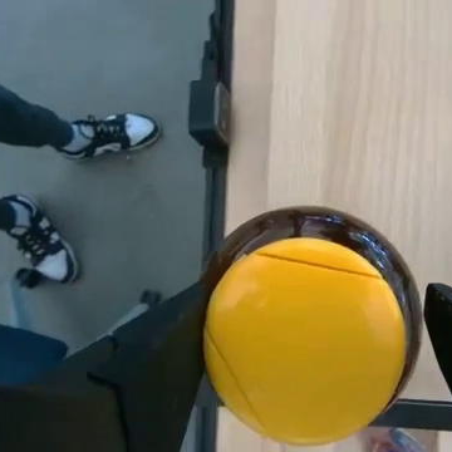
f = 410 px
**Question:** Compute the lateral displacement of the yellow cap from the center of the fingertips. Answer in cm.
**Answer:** Left by 0.6 centimeters

